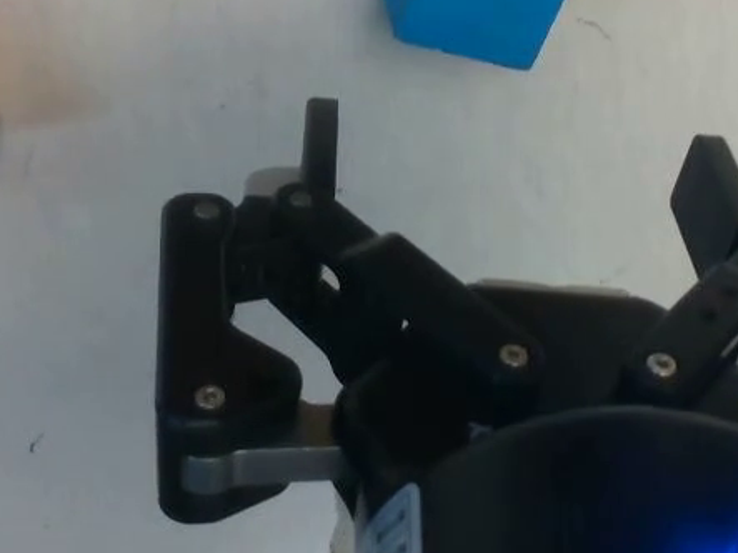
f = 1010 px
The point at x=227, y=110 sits 40 cm from the camera.
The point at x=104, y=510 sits 56 cm from the camera.
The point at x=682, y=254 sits 47 cm from the camera.
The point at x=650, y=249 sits 47 cm from the camera.
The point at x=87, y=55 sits 38 cm from the camera.
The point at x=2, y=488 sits 54 cm from the camera.
